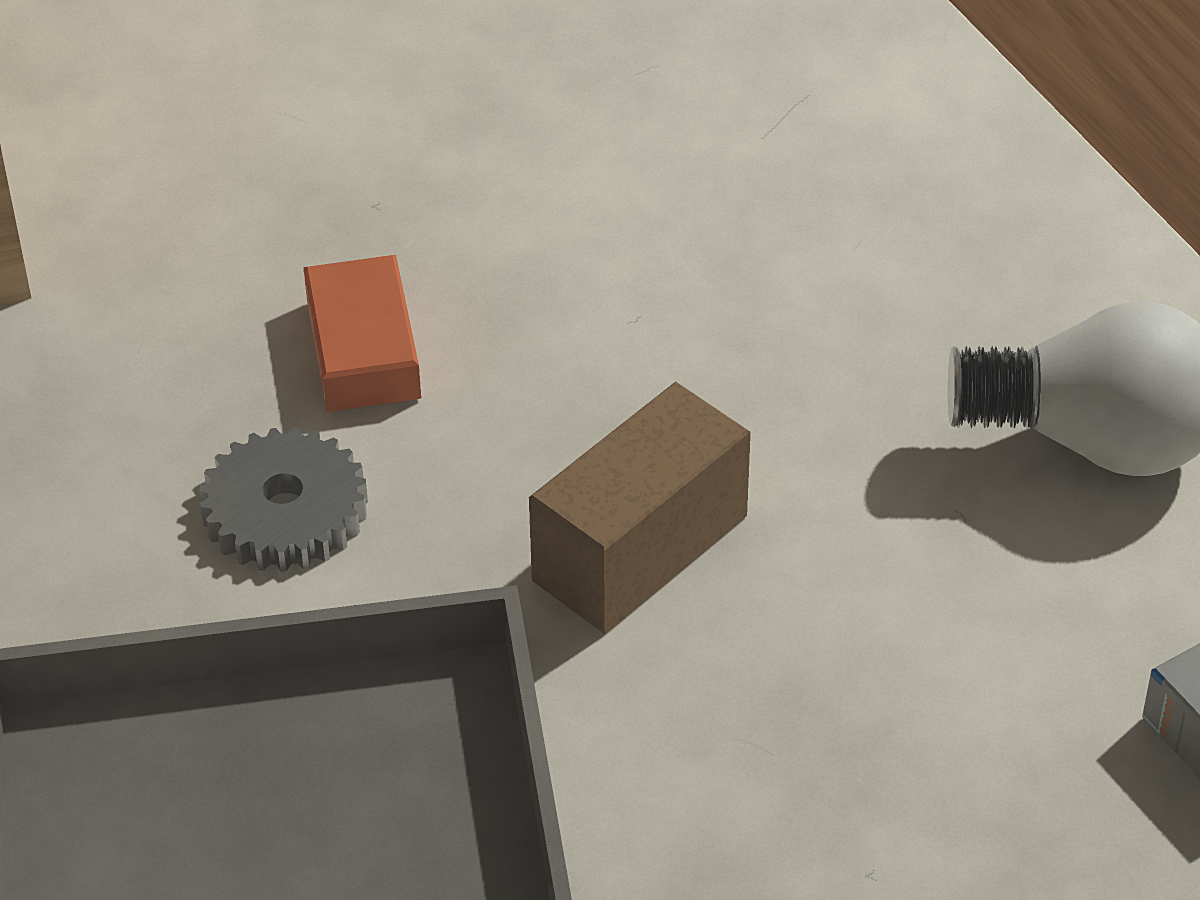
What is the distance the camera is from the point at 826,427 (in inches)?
38.69

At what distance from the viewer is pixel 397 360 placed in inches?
38.53

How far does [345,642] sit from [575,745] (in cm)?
7.4

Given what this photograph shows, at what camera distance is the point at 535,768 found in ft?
2.839

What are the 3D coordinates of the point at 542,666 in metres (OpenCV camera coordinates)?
(-0.017, 0.064, 0.920)

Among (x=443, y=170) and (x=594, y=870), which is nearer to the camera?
(x=594, y=870)

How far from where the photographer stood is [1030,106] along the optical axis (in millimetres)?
1083

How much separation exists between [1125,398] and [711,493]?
0.417ft

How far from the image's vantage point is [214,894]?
0.863m

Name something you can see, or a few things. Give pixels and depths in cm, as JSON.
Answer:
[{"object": "gear", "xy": [294, 522], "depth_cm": 94.6}, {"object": "box", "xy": [639, 506], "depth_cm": 90.8}]

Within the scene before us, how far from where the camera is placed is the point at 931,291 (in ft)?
3.355

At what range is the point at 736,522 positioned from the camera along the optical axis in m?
0.954

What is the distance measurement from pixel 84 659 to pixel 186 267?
182 mm

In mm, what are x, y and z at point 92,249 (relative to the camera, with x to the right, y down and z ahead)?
(-169, -67, 1039)

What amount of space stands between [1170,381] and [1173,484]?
0.048m

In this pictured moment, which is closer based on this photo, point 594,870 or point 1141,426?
point 594,870

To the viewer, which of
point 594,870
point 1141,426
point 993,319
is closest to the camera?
point 594,870

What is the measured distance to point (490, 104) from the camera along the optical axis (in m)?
1.086
